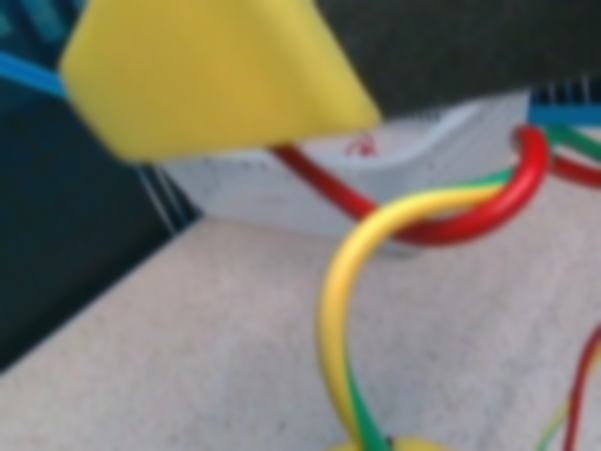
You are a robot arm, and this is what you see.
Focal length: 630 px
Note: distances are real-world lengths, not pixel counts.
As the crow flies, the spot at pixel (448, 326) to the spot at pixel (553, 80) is 34.8cm.
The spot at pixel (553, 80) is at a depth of 7.1cm.
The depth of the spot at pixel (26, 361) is 55.0cm.
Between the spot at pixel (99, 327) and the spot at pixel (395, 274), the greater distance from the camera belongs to the spot at pixel (99, 327).
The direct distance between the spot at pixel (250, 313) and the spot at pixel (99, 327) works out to 14.7cm.
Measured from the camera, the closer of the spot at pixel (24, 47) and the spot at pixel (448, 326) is the spot at pixel (448, 326).
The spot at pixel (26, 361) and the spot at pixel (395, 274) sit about 32.0cm from each other.
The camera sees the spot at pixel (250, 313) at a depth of 49.5cm.
